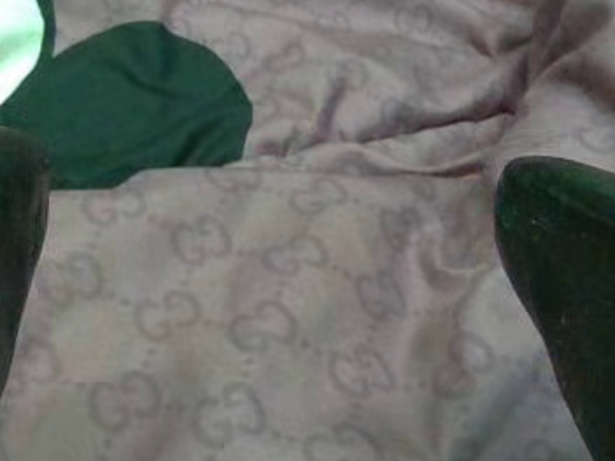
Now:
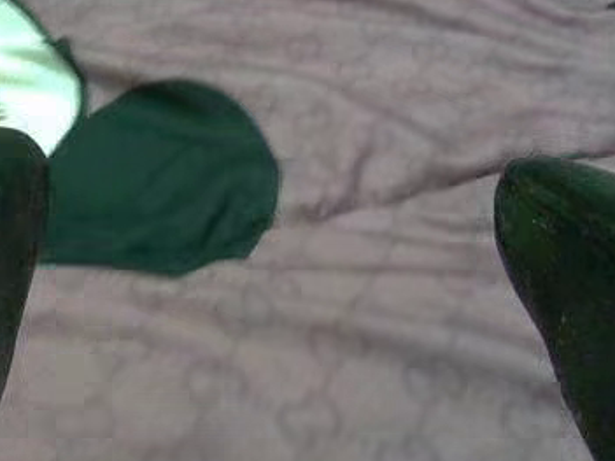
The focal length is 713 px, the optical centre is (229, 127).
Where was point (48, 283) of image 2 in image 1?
hidden
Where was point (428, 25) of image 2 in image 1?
out of view
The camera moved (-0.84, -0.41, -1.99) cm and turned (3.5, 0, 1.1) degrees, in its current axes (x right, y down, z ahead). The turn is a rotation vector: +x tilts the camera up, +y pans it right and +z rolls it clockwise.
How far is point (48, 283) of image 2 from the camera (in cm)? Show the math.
Same point in image 1: hidden, so can't triangulate
Depth by eye ≈ 21.5 cm
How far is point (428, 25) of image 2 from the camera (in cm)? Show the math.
Same point in image 1: out of view, so can't triangulate
Depth by eye ≈ 35.6 cm
